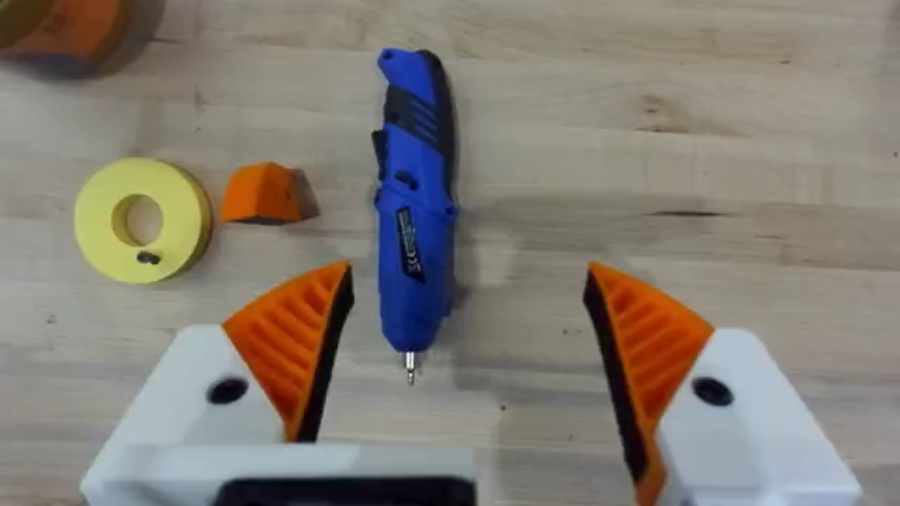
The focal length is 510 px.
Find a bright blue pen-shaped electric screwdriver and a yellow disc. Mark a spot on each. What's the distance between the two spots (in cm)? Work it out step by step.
Bright blue pen-shaped electric screwdriver: at (414, 141), depth ≈ 33.9 cm
Yellow disc: at (135, 177), depth ≈ 36.1 cm
Gap across the image ≈ 19.9 cm
Depth gap = 36.1 - 33.9 = 2.2 cm
Straight-line distance = sqrt(gap across the image^2 + depth gap^2) = sqrt(19.9^2 + 2.2^2) = 20.0 cm
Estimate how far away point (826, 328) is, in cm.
37.7
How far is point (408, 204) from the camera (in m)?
0.336
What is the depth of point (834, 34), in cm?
37.7
